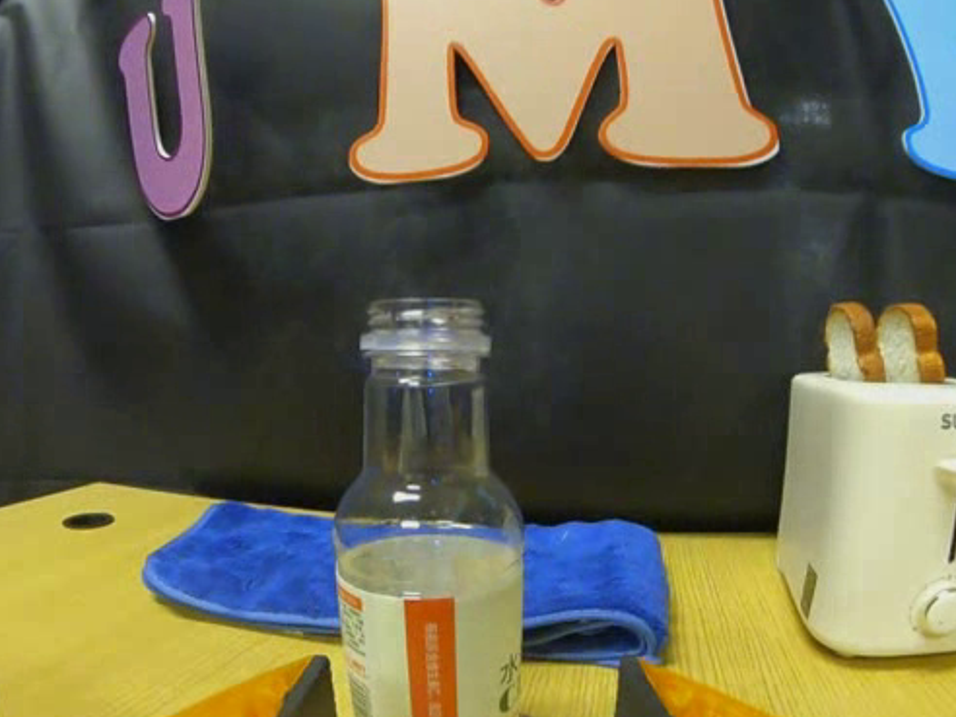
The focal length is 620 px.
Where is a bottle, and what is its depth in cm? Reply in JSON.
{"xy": [424, 517], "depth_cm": 16.8}
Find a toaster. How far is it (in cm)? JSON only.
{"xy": [908, 453], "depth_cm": 23.5}
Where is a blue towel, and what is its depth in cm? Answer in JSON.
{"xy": [243, 570], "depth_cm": 36.4}
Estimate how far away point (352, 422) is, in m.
0.563
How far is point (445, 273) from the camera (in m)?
0.506
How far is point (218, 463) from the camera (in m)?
0.620
